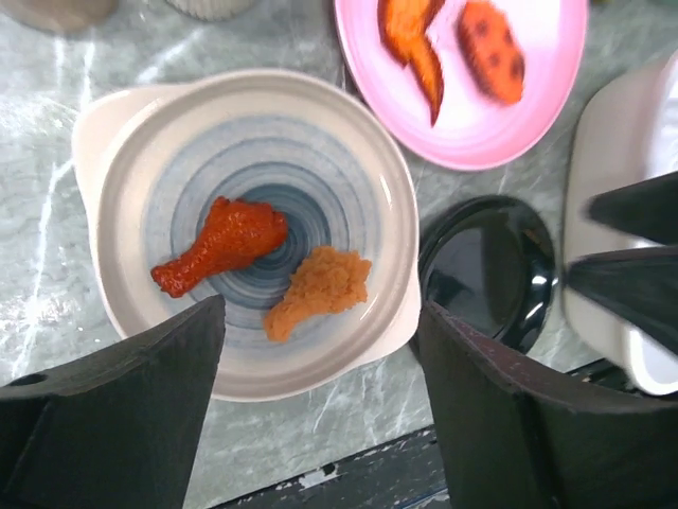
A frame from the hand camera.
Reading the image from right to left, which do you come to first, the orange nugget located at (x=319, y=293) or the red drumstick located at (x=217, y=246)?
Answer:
the orange nugget
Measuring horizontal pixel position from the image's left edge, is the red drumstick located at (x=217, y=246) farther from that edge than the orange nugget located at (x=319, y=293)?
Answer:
no
